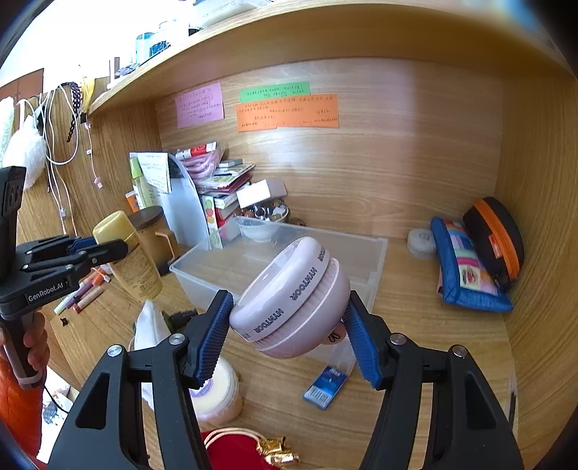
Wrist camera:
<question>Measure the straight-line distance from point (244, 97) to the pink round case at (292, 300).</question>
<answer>About 0.437 meters</answer>
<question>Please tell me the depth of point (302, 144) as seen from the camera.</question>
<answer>About 0.396 meters</answer>
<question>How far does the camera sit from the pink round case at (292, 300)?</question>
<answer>About 0.084 meters</answer>
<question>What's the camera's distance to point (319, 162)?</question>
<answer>About 0.403 meters</answer>
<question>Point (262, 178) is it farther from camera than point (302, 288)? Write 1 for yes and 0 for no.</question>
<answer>1</answer>
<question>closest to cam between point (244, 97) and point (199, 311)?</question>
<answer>Point (199, 311)</answer>
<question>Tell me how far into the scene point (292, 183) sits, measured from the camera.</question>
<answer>About 0.447 meters</answer>
